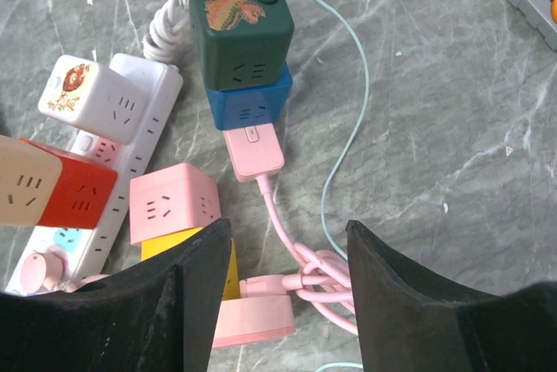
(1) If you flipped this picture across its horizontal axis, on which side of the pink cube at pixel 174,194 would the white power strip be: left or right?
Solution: left
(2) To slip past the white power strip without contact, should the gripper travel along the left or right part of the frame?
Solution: right
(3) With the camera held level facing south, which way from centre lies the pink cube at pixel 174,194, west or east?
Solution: east
